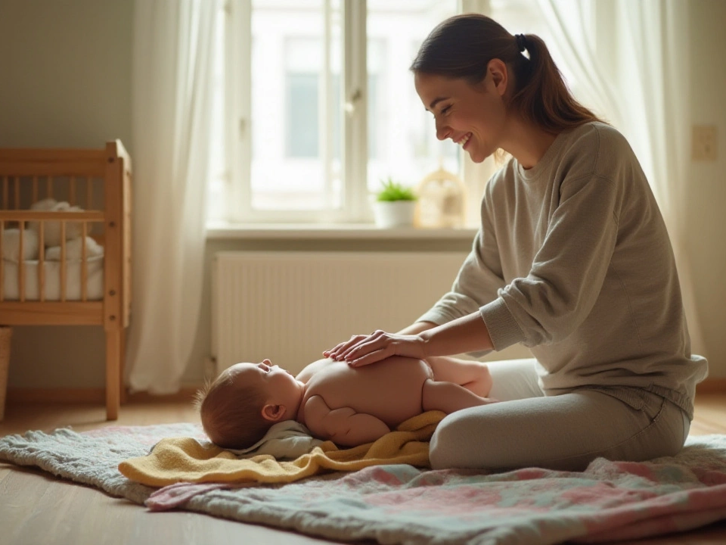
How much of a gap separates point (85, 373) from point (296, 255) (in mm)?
832

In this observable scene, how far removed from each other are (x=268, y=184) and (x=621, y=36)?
4.56ft

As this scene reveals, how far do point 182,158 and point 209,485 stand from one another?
5.47ft

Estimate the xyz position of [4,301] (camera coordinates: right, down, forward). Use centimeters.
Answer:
(-102, 8, 246)

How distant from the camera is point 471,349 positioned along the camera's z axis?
60.6 inches

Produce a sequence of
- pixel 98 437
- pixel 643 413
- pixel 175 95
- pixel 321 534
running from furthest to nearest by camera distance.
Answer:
pixel 175 95, pixel 98 437, pixel 643 413, pixel 321 534

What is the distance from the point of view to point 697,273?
3261 millimetres

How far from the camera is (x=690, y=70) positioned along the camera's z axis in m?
3.25

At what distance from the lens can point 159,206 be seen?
9.53 feet

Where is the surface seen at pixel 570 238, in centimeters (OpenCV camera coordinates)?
(36, -6, 151)

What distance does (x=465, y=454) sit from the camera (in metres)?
1.51

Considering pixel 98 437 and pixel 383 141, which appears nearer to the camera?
pixel 98 437

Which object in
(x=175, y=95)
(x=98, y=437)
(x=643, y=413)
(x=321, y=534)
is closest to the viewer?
(x=321, y=534)

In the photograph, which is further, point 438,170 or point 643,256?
point 438,170

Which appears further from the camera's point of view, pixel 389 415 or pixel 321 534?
pixel 389 415

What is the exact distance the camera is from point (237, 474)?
4.92 ft

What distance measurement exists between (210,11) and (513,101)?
1.61 metres

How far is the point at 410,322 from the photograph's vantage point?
9.83 ft

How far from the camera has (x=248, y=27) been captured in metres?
3.12

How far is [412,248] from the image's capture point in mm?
3146

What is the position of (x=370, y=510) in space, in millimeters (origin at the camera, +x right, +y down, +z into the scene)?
(11, 352, 1299)

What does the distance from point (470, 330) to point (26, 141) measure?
201 cm

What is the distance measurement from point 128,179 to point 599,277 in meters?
1.74
